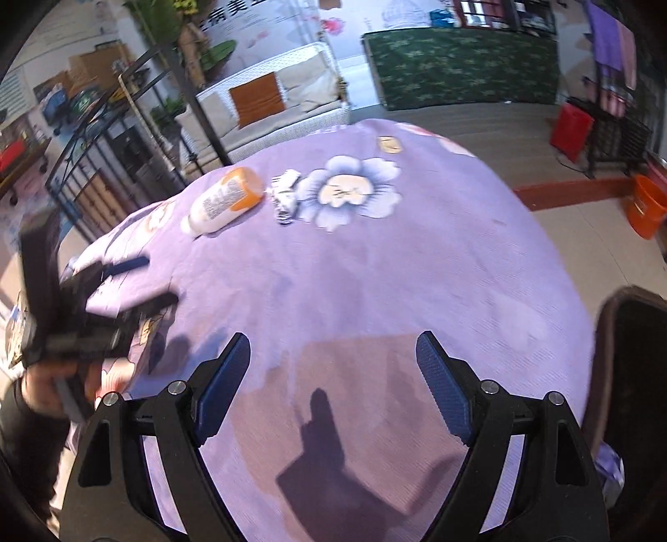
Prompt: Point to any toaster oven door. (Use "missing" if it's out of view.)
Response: missing

Prompt: What's the camera depth reading for pixel (x=357, y=354)?
Response: ~16.7 centimeters

Prompt: Where along the depth axis is pixel (x=439, y=176), counting from the camera?
Response: ~25.1 centimeters

Prompt: Locate a black metal rack and estimate the distance from the camera (cm). (Use "missing" if it's out of view.)
Response: (x=125, y=167), 112.8 centimeters

